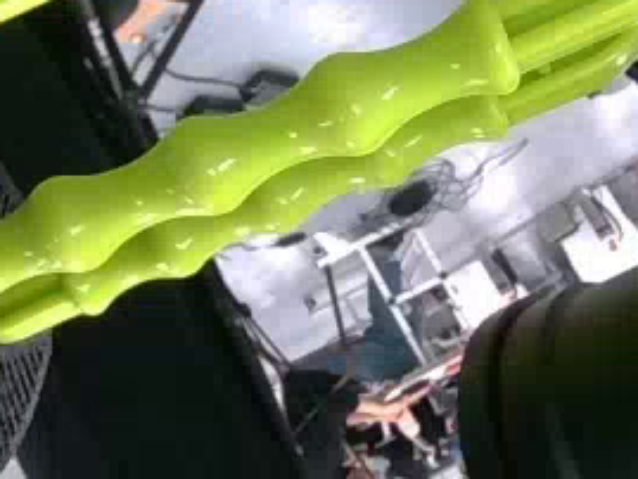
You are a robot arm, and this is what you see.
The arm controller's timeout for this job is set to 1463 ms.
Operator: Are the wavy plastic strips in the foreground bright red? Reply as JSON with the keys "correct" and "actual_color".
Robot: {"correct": false, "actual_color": "lime green"}
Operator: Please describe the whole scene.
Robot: Two bright, wavy-edged plastic strips cross the view close to the camera, with dark shapes at the left and lower right. Behind them is a tilted view of a room with a pale floor, loose cables, a white frame and cluttered work surfaces.
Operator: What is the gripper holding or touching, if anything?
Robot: Can't tell; no grip is clearly visible
Operator: Compared with the spot at pixel column 596, row 347, is the basket handles at column 247, row 150 farther from the camera? Reply YES or NO.
Robot: NO.
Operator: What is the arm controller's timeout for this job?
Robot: The timeout is set to 1463 ms.
